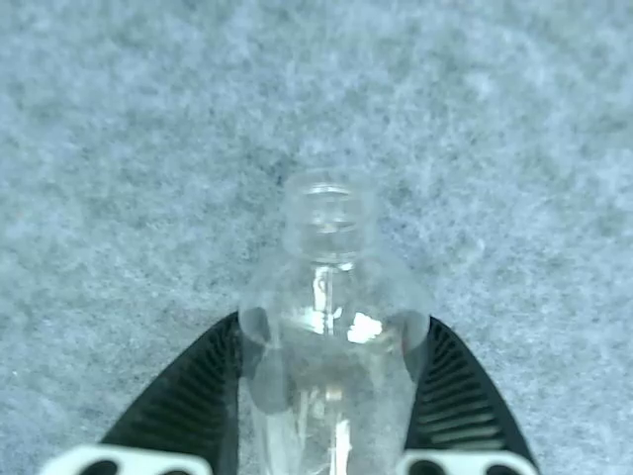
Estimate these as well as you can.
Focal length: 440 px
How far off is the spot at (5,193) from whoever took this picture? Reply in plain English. The spot at (5,193) appears at a camera distance of 11.4 cm.
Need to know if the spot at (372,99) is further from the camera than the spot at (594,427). no
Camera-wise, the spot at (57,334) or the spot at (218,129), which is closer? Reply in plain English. Between the spot at (218,129) and the spot at (57,334), the nearer to the camera turns out to be the spot at (218,129).
